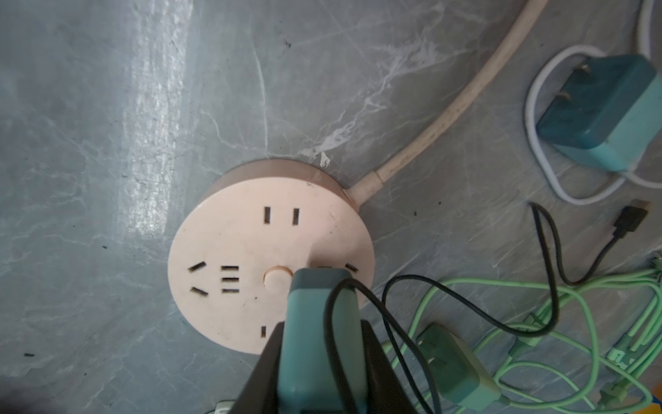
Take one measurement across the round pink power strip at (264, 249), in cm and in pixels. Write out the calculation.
Actual span ≈ 9.5 cm
Opposite edges: (176, 303), (348, 199)
Span in pixels = √((348 - 176)² + (303 - 199)²) = 201 px
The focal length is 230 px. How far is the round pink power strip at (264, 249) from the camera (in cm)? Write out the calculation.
Depth = focal length × actual span / span in pixels = 230 × 9.5 / 201 = 10.9 cm
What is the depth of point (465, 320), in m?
0.193
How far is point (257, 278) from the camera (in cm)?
11.2
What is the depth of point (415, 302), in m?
0.177
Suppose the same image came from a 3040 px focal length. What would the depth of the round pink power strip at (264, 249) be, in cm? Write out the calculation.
Depth = focal length × actual span / span in pixels = 3040 × 9.5 / 201 = 143.7 cm
